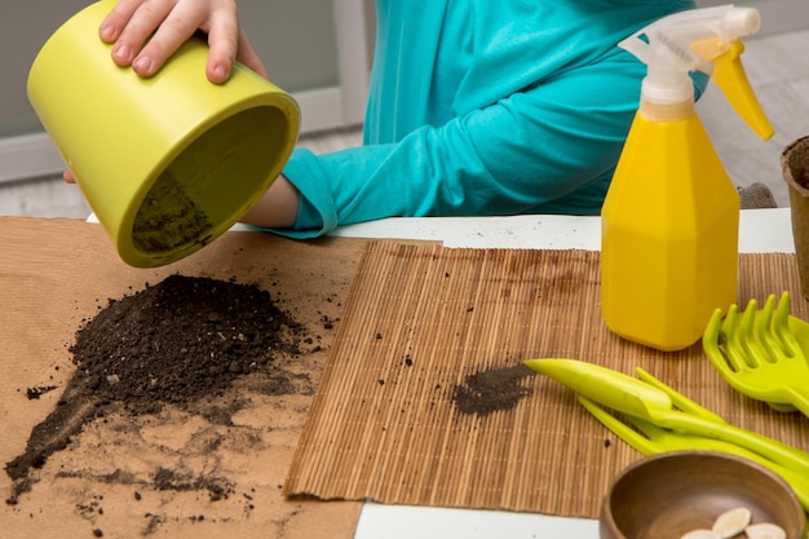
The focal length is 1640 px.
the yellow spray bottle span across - 3.2 inches
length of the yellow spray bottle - 8.9 inches
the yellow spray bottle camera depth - 42.1 inches
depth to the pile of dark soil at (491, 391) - 43.8 inches
